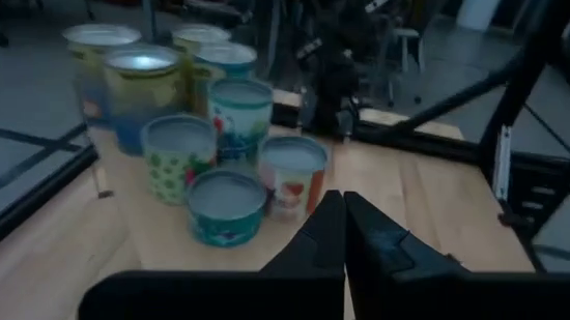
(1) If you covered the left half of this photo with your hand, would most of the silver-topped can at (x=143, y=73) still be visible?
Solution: no
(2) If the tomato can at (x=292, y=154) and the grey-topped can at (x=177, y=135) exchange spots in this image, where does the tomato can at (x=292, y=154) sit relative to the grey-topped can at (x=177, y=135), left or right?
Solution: left
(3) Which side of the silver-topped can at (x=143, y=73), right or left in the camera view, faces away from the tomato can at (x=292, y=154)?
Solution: left
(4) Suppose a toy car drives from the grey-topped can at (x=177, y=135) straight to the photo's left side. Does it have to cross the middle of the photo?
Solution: no
